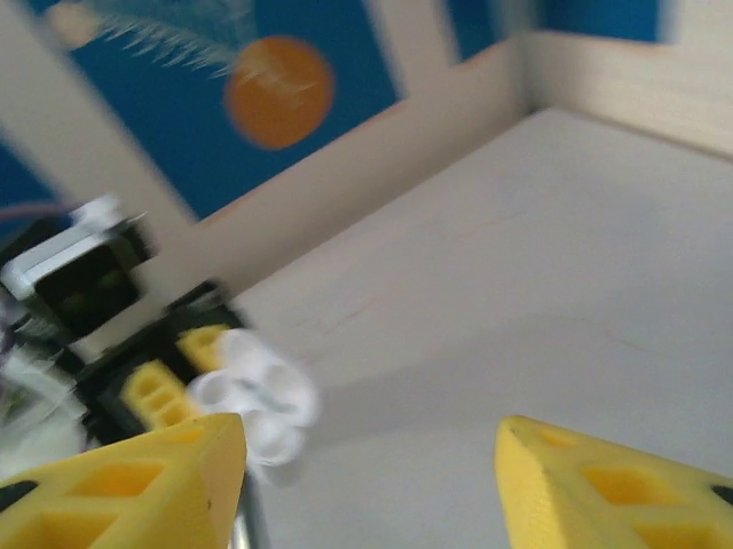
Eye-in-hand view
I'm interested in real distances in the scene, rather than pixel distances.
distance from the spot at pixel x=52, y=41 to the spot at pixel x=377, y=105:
462 millimeters
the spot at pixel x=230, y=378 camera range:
195 millimeters
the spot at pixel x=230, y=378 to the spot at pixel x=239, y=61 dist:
586 millimeters
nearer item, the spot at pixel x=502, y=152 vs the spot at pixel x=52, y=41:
the spot at pixel x=52, y=41
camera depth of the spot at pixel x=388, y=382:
532 millimeters
